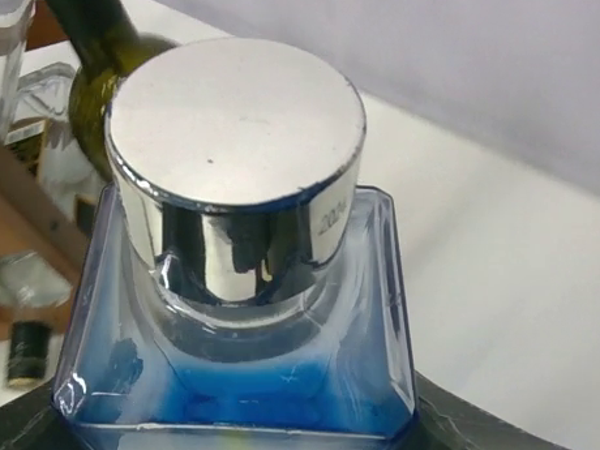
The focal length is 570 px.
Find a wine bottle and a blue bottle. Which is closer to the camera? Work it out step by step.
Wine bottle: at (111, 47), depth ≈ 23.4 cm
Blue bottle: at (234, 377), depth ≈ 9.3 cm
Depths: 9.3 < 23.4
Closer to the camera: blue bottle
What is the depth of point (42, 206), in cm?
33.0
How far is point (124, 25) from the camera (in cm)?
23.3
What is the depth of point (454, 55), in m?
0.42
